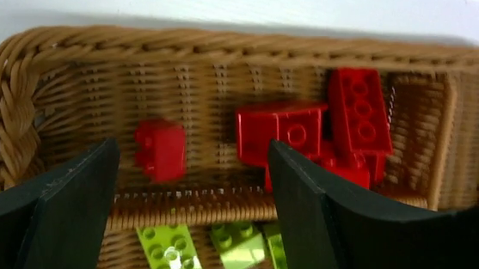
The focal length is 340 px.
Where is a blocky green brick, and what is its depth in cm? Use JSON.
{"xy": [170, 251], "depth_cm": 22.3}
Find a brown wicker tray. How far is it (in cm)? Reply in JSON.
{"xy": [61, 89], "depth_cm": 21.0}
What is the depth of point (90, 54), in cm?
16.4
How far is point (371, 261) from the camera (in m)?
0.060
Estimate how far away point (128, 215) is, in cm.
18.3
